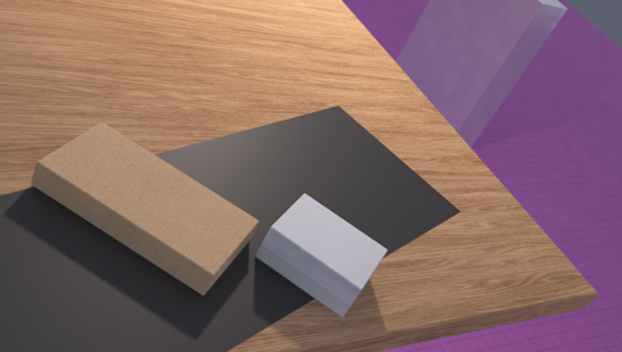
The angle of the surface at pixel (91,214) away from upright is 0 deg.
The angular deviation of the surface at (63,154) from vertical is 90 deg.
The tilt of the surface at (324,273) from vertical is 0 deg.
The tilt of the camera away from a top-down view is 57 deg.
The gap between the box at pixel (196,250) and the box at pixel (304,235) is 12mm.
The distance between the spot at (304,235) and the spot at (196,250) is 98mm.
